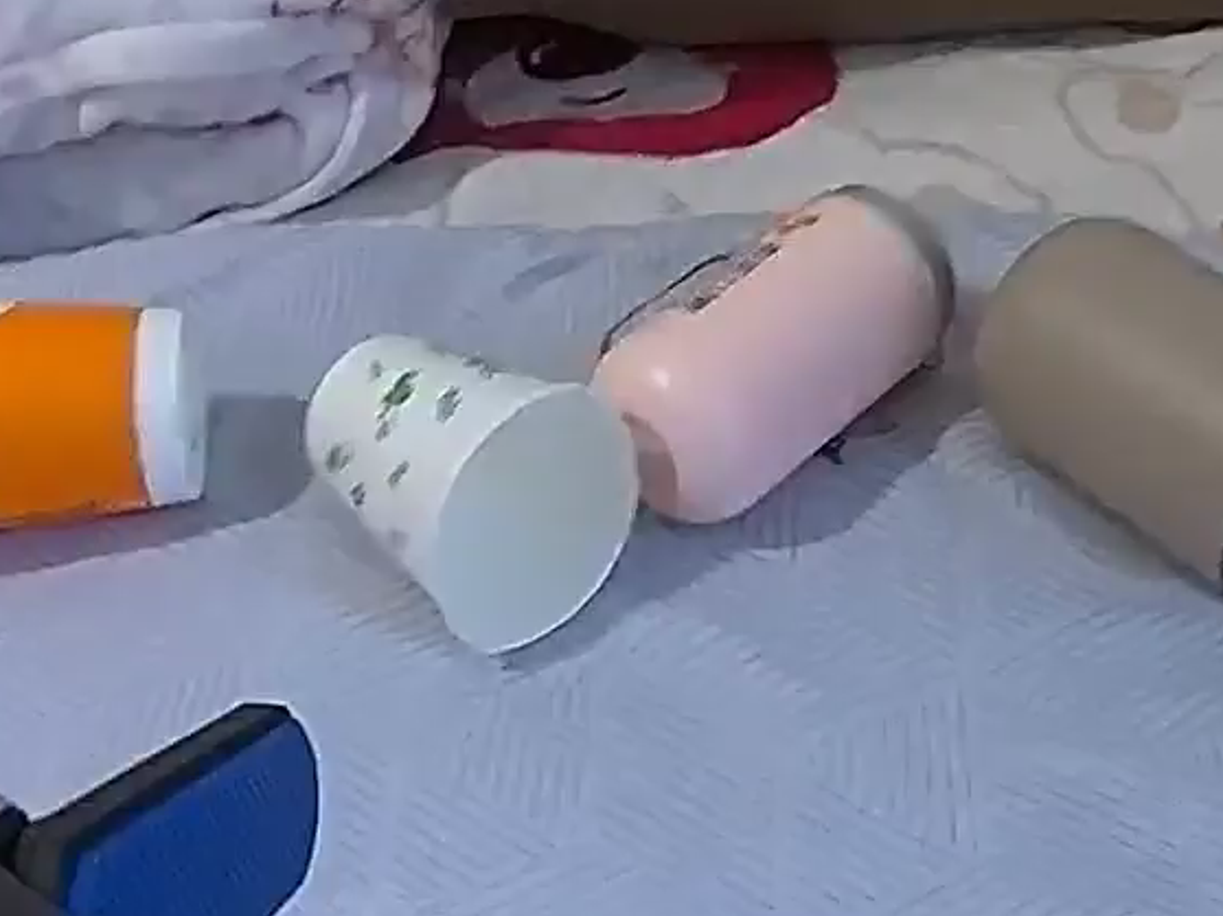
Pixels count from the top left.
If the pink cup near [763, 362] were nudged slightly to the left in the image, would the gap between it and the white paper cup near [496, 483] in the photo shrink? yes
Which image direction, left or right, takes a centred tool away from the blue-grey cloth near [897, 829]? left
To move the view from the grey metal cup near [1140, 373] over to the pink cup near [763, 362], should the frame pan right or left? left
